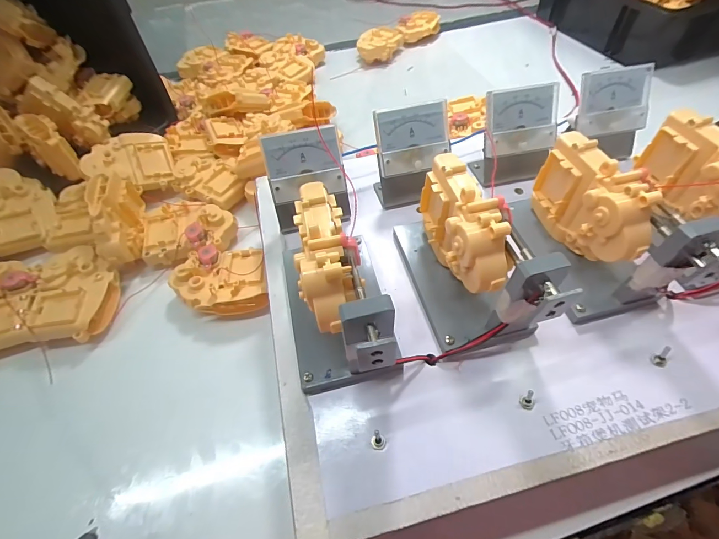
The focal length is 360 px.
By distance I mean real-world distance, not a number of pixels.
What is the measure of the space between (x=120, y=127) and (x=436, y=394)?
0.57 m

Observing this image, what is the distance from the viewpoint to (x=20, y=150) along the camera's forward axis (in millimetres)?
427

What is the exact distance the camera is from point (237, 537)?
0.821 feet

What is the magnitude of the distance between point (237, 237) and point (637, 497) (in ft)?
1.38

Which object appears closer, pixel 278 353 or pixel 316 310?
pixel 316 310

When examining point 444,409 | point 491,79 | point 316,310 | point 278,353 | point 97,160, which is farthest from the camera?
point 491,79

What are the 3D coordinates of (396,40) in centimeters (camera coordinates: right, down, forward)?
(6.8, -42.1, 65.2)

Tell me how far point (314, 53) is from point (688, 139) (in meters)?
0.57

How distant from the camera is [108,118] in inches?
19.01

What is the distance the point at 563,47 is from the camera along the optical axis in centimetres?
65.3

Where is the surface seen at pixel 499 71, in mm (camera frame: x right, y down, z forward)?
(246, -346, 622)

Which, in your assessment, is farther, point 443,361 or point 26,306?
point 26,306

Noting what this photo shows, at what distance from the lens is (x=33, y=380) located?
0.30m

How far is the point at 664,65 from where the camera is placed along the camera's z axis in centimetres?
60.4

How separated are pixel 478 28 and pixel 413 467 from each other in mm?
817

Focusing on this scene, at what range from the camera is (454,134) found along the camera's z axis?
47.5cm

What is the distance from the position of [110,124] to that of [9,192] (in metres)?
0.15

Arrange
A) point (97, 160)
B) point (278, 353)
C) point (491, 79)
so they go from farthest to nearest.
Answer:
point (491, 79) → point (97, 160) → point (278, 353)

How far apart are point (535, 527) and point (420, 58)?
710 mm

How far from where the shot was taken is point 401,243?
0.30 meters

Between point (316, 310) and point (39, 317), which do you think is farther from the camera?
point (39, 317)

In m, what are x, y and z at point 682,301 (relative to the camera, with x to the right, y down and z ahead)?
(0.240, 0.024, 0.264)

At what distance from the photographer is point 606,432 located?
0.21 meters
